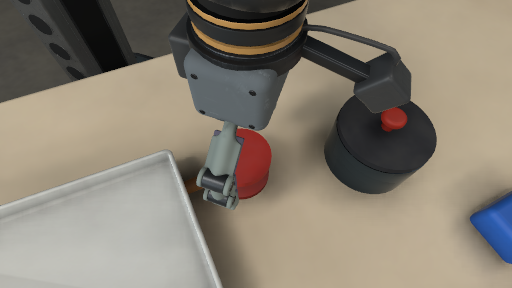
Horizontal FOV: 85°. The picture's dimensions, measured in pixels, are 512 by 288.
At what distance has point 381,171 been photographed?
29.4cm

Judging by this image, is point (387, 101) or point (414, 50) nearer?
point (387, 101)

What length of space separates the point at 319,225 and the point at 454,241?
0.15 metres

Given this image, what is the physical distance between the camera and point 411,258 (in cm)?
30.8

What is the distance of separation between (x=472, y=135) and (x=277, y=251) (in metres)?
0.32

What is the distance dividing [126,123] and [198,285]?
239 millimetres

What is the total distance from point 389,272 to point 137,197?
0.28 meters

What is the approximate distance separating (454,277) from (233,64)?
330mm

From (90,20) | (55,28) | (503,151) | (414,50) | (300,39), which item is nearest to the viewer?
(300,39)

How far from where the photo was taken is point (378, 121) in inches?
12.49

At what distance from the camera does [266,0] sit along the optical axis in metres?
0.11

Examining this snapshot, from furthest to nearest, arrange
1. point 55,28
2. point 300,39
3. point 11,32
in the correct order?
point 11,32 > point 55,28 > point 300,39

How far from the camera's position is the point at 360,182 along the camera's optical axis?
0.33 meters

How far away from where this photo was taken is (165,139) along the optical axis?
1.233 feet

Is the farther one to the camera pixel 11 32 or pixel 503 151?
pixel 11 32

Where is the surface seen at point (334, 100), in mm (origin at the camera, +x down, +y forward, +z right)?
(-66, 419, 118)

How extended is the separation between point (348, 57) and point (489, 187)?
328 millimetres

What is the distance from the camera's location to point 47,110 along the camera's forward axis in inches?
15.53

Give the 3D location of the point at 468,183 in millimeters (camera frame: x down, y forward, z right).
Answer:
(51, 356, 272)

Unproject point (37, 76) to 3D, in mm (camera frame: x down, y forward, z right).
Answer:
(-343, 1412, -1109)

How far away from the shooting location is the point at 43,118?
1.271 ft

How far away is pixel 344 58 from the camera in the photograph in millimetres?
159

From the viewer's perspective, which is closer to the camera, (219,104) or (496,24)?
(219,104)
